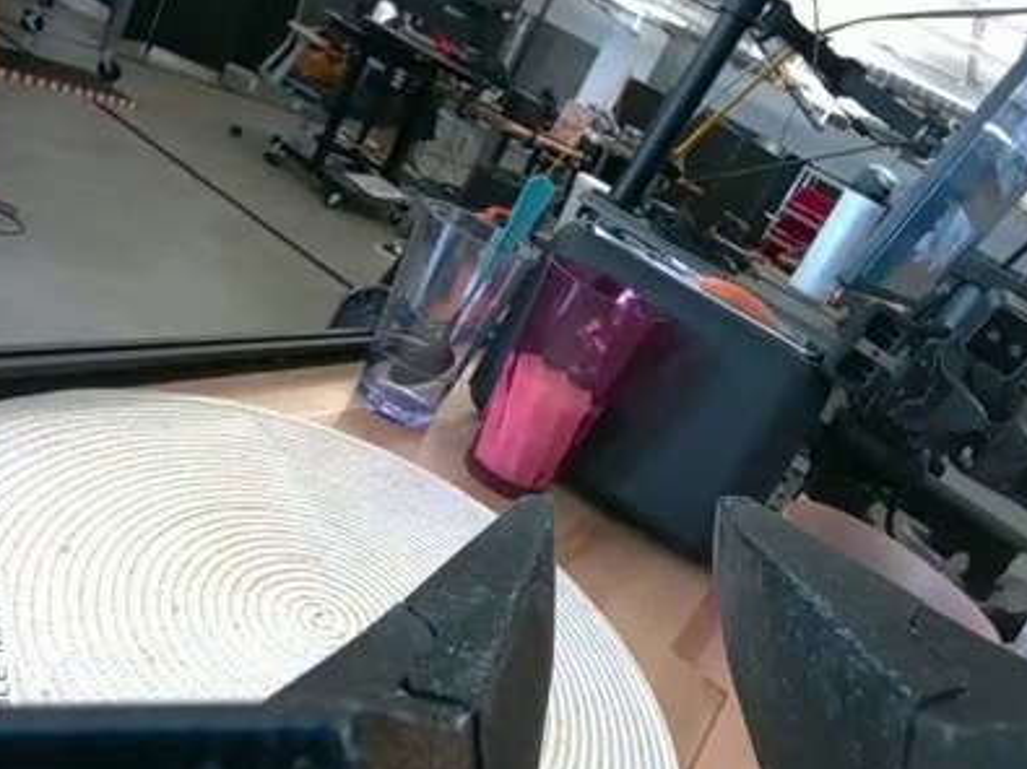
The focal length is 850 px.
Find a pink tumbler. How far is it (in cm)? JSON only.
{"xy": [591, 323], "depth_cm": 56.9}
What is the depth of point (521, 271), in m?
0.57
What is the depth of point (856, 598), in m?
0.07
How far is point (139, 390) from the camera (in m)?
0.47
